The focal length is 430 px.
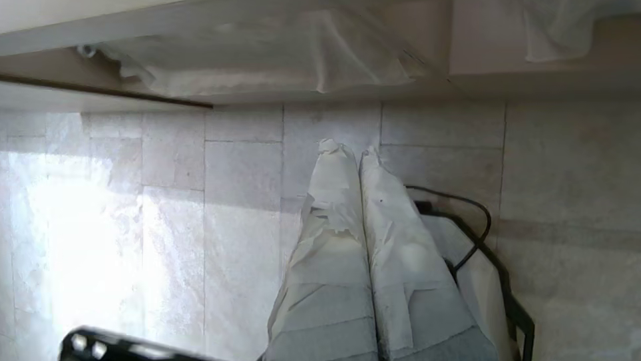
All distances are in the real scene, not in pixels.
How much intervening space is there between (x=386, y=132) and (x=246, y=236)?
0.62m

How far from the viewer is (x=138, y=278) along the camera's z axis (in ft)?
5.91

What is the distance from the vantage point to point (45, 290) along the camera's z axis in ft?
7.10

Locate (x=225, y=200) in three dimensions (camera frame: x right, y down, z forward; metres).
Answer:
(-0.338, 0.071, 1.548)

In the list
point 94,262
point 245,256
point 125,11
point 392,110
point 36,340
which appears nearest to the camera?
point 125,11

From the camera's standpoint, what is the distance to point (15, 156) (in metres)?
2.13

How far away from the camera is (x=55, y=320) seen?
216.3 cm

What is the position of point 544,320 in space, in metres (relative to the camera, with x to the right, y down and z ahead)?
(0.571, 0.355, 1.085)

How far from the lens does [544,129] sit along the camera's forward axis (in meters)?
1.04

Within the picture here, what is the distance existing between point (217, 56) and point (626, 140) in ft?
2.99

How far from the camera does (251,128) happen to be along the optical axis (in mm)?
1458

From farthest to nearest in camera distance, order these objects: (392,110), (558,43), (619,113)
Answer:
(392,110) > (619,113) > (558,43)

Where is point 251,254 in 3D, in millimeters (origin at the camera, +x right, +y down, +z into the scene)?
(-243, 258, 1511)

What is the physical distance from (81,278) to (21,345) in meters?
0.81

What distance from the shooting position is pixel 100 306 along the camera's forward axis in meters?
1.96

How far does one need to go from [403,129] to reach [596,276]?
598 mm

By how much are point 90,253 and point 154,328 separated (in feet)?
1.54

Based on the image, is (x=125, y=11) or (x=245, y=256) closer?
(x=125, y=11)

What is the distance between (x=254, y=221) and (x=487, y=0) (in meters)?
1.03

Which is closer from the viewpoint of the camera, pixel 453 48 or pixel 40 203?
pixel 453 48

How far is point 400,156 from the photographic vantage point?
1.22 metres

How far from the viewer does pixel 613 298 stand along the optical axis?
100.6cm

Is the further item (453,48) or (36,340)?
(36,340)
